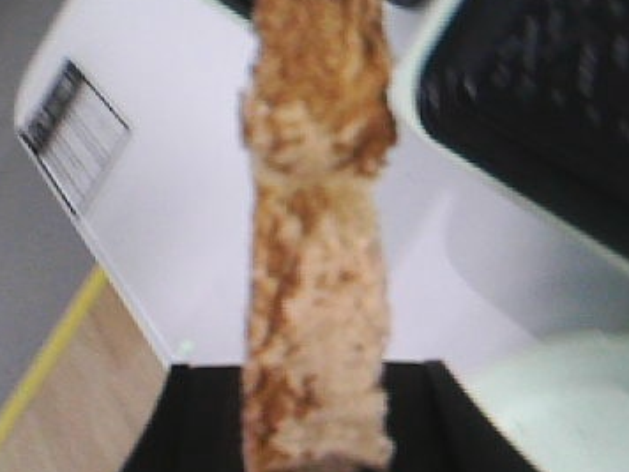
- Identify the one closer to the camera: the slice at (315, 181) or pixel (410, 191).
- the slice at (315, 181)
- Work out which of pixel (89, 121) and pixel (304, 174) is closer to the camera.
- pixel (304, 174)
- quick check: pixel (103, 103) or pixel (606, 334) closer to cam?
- pixel (606, 334)
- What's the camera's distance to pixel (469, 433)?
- 0.102m
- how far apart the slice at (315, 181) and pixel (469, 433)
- 0.035m
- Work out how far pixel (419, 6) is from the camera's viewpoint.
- 0.323m
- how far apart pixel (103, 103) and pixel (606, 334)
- 0.393m
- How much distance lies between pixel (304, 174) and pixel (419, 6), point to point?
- 0.249m
